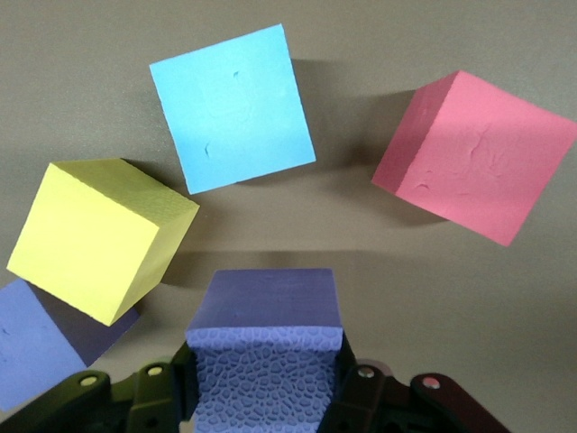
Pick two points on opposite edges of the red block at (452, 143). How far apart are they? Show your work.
Physical span ≈ 7.9 cm
Edge pixels: (401, 120), (544, 186)
Span in the image = sqrt((544 - 401)^2 + (186 - 120)^2) = 157 px
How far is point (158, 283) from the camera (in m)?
0.23
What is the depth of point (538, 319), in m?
0.23
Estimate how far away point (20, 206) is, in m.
0.23
